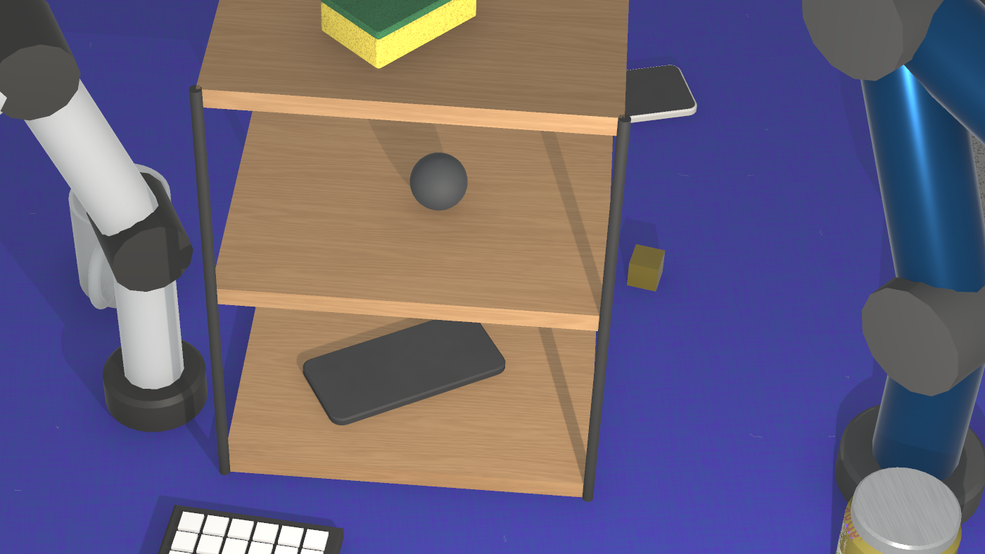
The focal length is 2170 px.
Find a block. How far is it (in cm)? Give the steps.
Pixel: (646, 267)
Edges: (641, 287), (650, 247)
Size in the image = √((650 − 641)² + (287 − 247)²) = 41 px
Actual size ≈ 3.5 cm
Depth = focal length × actual size ÷ size in the image = 2170 × 3.5 ÷ 41 = 185.2 cm
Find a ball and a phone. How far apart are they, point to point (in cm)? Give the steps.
Ball: pixel (438, 181), depth ≈ 158.2 cm
Phone: pixel (402, 368), depth ≈ 173.2 cm
Gap in the image plane ≈ 14.7 cm
Depth gap = 173.2 − 158.2 = 15.0 cm
Total distance = √(gap in the image plane² + depth gap²) = √(14.7² + 15.0²) = 21.0 cm
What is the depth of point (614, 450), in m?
1.71
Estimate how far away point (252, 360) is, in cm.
174.5
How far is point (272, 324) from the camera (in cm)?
177.5
